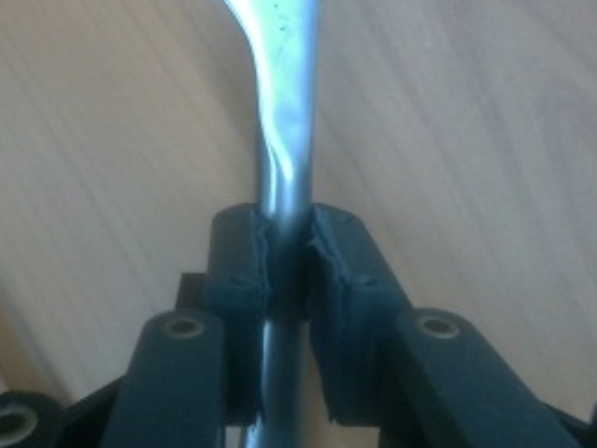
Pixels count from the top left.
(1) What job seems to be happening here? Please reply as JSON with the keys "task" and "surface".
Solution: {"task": "gripping a metal utensil", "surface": "wood-grain surface"}
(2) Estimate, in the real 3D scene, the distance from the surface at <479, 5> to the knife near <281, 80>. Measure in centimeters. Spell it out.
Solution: Six centimetres
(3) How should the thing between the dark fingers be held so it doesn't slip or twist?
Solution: Grip its smooth handle firmly and squarely.
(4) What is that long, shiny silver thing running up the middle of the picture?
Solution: It looks like a metal utensil, probably a table knife.
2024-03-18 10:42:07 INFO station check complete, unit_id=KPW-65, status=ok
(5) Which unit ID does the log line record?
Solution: KPW-65
